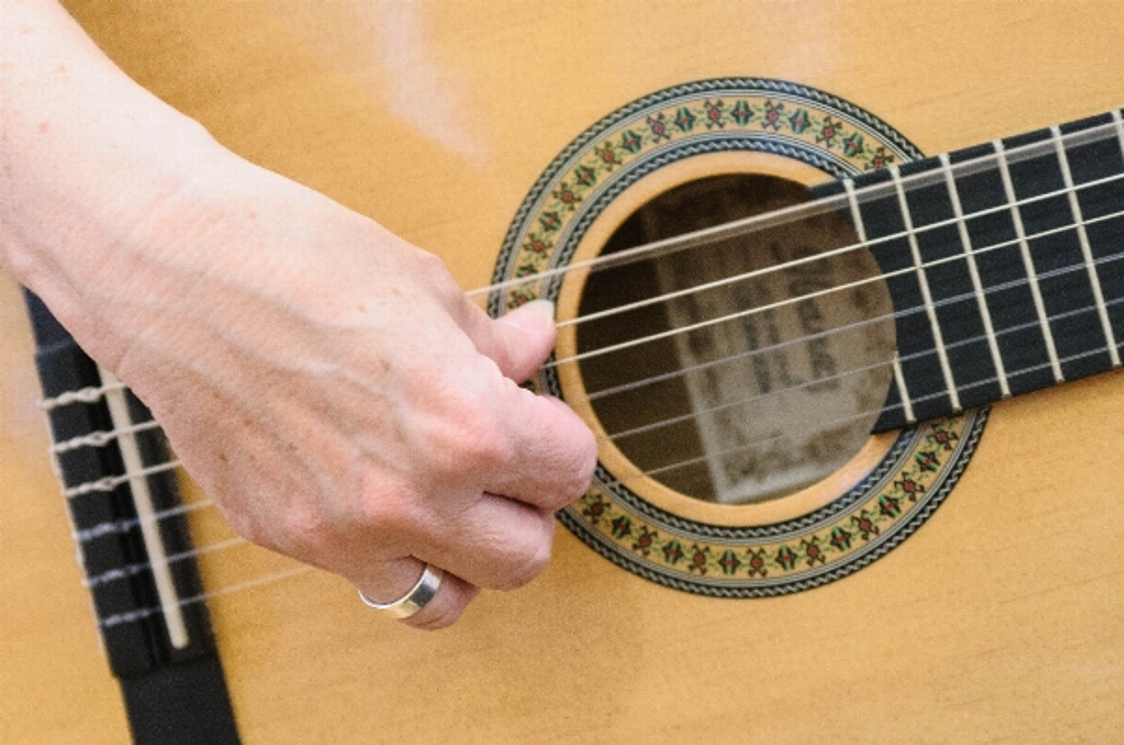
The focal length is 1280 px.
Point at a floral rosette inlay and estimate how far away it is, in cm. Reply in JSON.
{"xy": [553, 251], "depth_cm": 32.5}
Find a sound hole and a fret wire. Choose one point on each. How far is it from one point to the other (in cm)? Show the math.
Sound hole: pixel (753, 348), depth ~ 37.1 cm
Fret wire: pixel (975, 277), depth ~ 31.9 cm
Gap across the image ~ 5.0 cm
Depth gap = 37.1 - 31.9 = 5.2 cm
Total distance = sqrt(gap across the image**2 + depth gap**2) = sqrt(5.0**2 + 5.2**2) = 7.2 cm
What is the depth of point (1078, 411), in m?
0.32
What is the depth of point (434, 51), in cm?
32.2
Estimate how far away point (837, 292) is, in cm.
37.3
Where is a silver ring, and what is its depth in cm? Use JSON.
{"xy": [411, 596], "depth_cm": 28.3}
